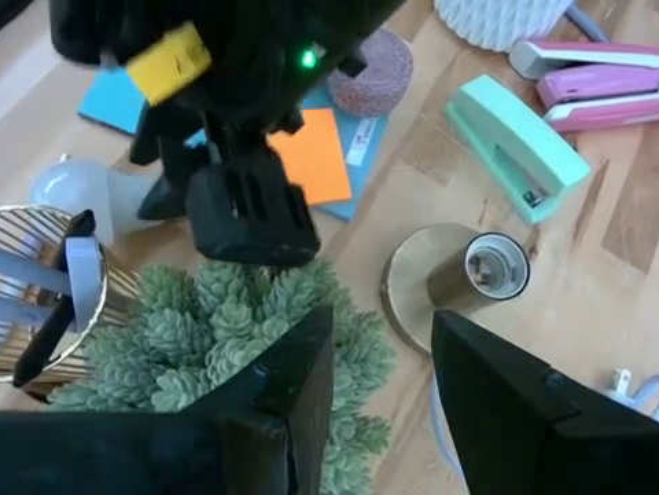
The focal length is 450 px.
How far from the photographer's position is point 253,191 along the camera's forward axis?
172 mm

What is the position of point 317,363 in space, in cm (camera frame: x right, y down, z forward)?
(-0.2, 2.1, 8.0)

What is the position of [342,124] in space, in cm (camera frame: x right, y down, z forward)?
(1.0, -9.5, 34.5)

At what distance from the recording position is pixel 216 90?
17.3 cm

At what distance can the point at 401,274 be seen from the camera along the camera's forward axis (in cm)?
31.5

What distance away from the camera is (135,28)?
14.4cm

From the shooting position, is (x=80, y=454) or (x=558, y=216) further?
(x=558, y=216)

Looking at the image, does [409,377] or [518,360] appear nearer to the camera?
[518,360]

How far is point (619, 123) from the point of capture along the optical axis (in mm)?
376

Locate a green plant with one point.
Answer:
(229, 343)

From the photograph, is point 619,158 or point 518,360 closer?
point 518,360

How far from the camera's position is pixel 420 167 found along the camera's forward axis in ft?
1.153

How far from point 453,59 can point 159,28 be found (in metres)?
0.305

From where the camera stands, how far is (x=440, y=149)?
1.177ft

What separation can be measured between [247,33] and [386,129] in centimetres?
20.7

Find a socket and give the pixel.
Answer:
(470, 275)

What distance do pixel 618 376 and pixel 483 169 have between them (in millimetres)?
181

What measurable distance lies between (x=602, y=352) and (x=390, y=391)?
0.165 metres

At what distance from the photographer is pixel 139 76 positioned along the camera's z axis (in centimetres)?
15.1
